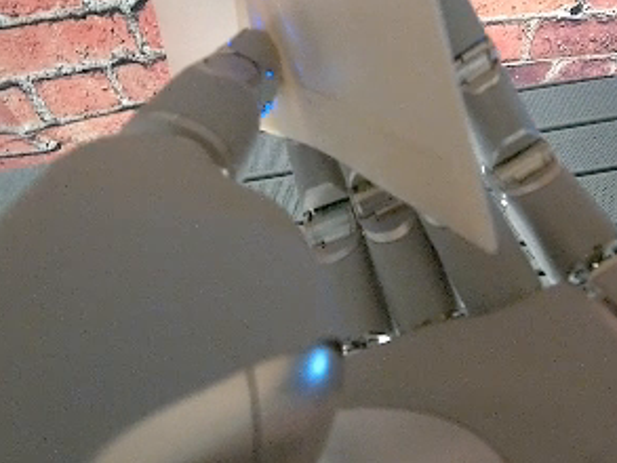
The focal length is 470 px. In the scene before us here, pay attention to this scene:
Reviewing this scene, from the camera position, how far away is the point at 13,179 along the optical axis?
151.9cm

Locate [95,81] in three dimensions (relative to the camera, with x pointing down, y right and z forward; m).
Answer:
(-0.181, -0.270, 0.644)

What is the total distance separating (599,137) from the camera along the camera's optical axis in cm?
149.6

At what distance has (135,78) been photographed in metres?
0.649

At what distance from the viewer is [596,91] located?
1.600 metres

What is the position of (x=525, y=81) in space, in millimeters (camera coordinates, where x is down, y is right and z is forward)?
(-216, 338, 679)

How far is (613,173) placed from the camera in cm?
141.4

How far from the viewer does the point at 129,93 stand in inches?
26.21

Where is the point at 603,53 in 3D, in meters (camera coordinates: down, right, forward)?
(-0.246, 0.444, 0.639)

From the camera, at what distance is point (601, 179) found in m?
1.409

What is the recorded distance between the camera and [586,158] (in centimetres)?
146.0

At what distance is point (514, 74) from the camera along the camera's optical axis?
2.197 feet
